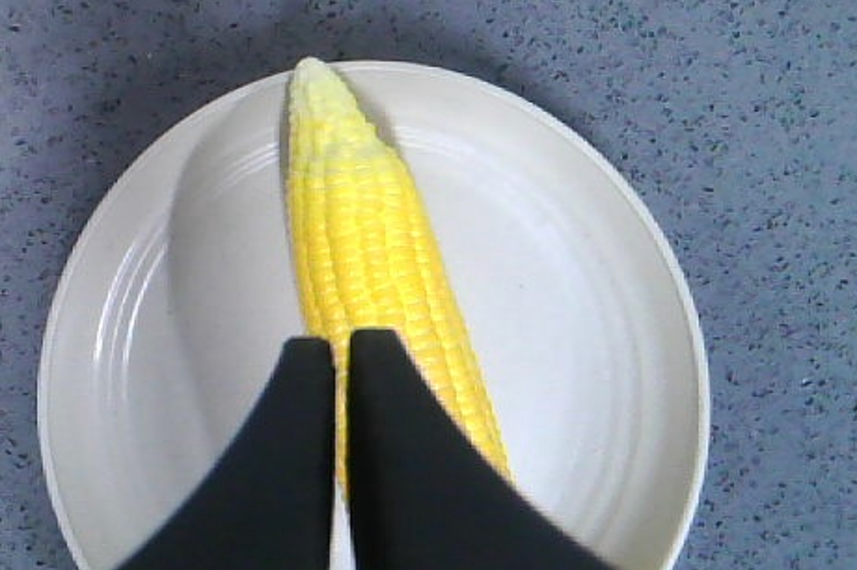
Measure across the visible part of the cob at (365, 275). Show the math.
Actual size ≈ 4.1 cm
Edge pixels: (299, 290), (439, 260)
Size in the image = √((439 - 299)² + (290 - 260)²) = 143 px
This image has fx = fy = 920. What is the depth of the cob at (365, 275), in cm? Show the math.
Depth = focal length · actual size / size in the image = 920 · 4.1 / 143 = 26.4 cm
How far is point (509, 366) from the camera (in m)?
0.289
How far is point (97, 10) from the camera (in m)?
0.315
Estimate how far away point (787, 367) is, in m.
0.297
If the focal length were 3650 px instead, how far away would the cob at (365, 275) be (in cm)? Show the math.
Depth = focal length · actual size / size in the image = 3650 · 4.1 / 143 = 104.7 cm
